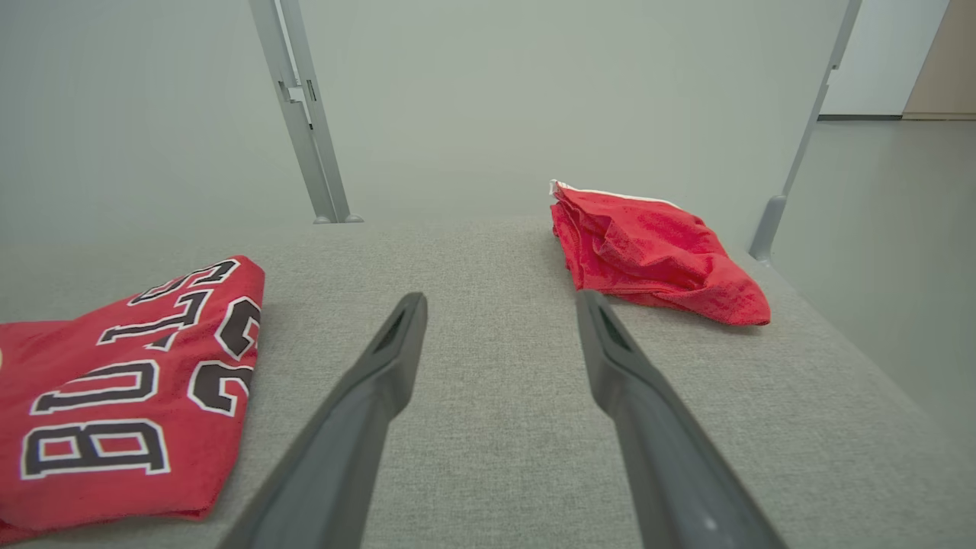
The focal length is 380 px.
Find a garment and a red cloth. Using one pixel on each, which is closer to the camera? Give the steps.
Garment: pixel (126, 378), depth ≈ 19.3 cm
Red cloth: pixel (645, 252), depth ≈ 28.7 cm
Comparison: 19.3 < 28.7
Closer to the camera: garment
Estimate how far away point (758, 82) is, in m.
0.690
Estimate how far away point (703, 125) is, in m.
0.731
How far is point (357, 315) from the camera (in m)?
0.299
